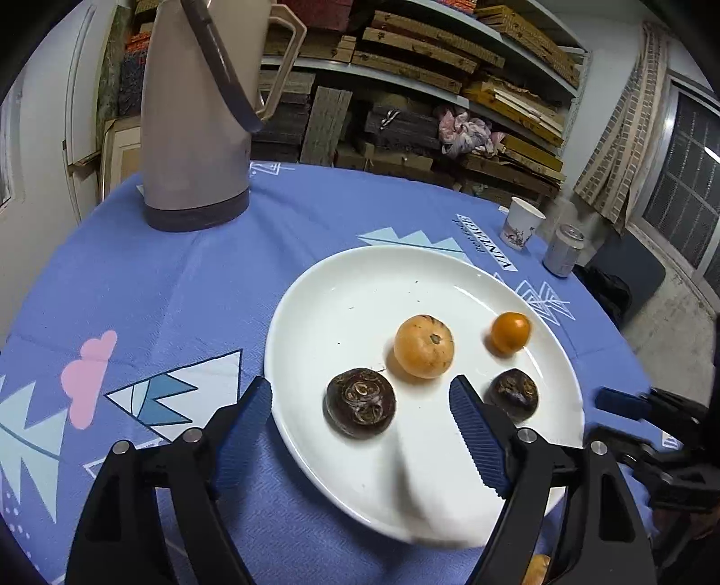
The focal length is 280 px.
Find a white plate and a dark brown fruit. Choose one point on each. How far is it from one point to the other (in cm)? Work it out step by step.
White plate: pixel (411, 482), depth: about 13.8 cm
Dark brown fruit: pixel (358, 397), depth: about 14.8 cm
Difference across the image: about 6.2 cm
Depth difference = 14.8 - 13.8 = 1.0 cm
Total distance = sqrt(difference across the image^2 + depth difference^2) = sqrt(6.2^2 + 1.0^2) = 6.3 cm
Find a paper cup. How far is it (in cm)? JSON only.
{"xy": [523, 220], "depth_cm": 42.0}
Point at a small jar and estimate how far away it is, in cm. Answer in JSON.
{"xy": [566, 246], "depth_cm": 38.9}
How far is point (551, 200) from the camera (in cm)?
137.8
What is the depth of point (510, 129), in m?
1.13
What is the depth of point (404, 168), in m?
1.24
